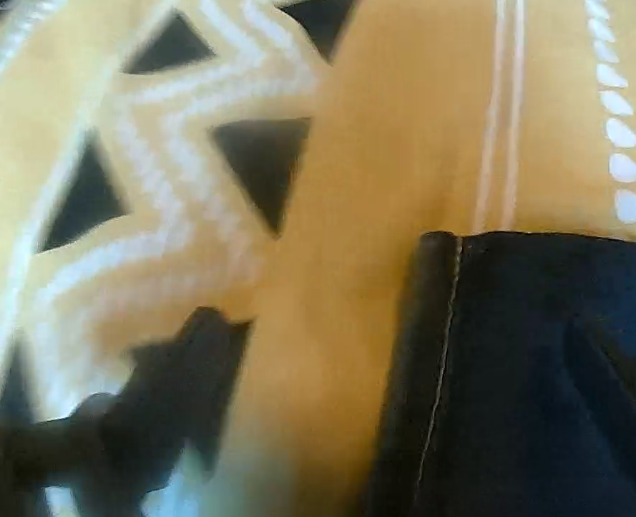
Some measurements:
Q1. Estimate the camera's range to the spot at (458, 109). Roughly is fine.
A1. 14 centimetres

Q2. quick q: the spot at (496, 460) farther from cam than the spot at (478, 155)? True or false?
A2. false

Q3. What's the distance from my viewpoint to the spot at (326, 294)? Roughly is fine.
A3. 11 centimetres

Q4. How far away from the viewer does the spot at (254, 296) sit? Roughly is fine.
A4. 11 centimetres

